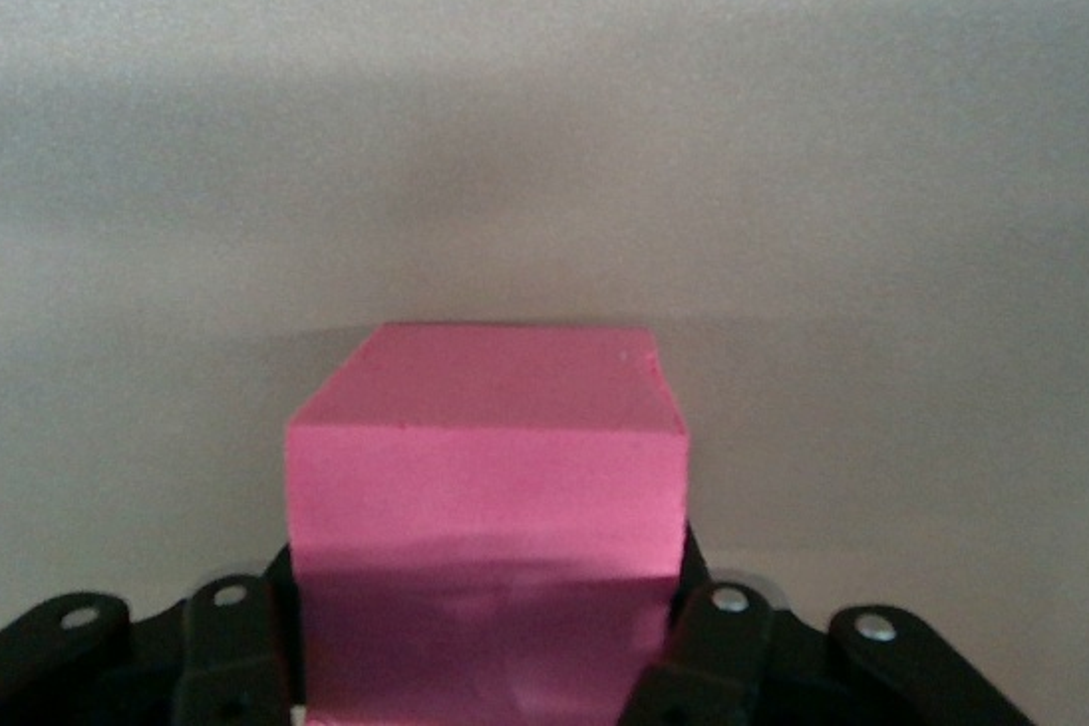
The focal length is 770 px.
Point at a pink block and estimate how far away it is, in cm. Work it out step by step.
Pixel: (489, 472)
Endpoints: (291, 525), (684, 525)
Span in the image = 684 - 291 = 393 px
Physical span: about 5.8 cm
Distance from the camera = focal length * physical span / span in the image = 770 * 5.8 / 393 = 11.4 cm
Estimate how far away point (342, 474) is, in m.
0.112
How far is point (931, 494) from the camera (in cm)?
17.9
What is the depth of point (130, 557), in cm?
19.2
